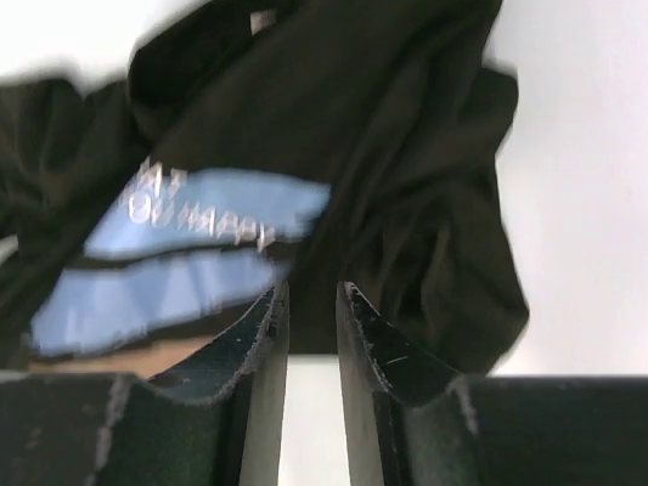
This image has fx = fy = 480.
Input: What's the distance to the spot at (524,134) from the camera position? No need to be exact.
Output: 26 cm, roughly.
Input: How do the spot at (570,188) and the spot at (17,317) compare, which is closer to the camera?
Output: It looks like the spot at (570,188) is nearer.
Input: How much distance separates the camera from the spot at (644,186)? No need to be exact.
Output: Its depth is about 25 cm.
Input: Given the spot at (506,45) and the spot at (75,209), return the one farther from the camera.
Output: That would be the spot at (75,209).
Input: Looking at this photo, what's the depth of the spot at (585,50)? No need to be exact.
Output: Close to 24 cm.
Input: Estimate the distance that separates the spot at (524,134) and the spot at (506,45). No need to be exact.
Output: roughly 5 cm
